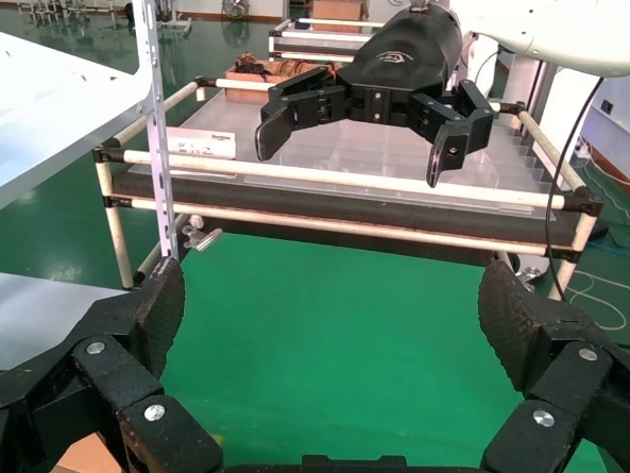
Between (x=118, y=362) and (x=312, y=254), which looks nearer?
(x=118, y=362)

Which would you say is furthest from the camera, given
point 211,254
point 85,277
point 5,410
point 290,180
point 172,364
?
point 85,277

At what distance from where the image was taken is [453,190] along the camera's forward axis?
0.951 metres

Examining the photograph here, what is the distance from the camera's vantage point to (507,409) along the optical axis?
558 millimetres

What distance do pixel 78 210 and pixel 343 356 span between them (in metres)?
2.290

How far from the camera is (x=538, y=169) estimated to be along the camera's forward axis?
3.828 feet

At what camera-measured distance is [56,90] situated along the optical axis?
1.951 feet

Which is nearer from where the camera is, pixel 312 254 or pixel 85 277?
pixel 312 254

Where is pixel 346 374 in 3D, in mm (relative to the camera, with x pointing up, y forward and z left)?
(-178, 590, -41)

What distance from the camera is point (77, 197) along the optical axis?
259.3cm

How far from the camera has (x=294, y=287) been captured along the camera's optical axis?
2.409ft

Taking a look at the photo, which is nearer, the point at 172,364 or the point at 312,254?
the point at 172,364

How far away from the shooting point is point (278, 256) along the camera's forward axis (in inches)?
31.60

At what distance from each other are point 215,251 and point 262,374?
29.0cm

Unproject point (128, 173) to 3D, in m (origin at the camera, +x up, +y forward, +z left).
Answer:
(0.147, 1.086, 0.441)

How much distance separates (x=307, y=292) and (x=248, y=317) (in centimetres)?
10.6

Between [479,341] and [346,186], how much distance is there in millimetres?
494

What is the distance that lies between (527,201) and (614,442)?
898mm

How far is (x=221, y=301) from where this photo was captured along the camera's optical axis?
0.694m

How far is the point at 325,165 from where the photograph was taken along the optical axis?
111.4 centimetres

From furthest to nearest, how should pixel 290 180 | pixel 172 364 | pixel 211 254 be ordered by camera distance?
pixel 290 180
pixel 211 254
pixel 172 364

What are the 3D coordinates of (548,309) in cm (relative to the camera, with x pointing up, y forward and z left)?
(-2.1, 13.0, -6.6)

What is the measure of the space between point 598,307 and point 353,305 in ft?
5.628
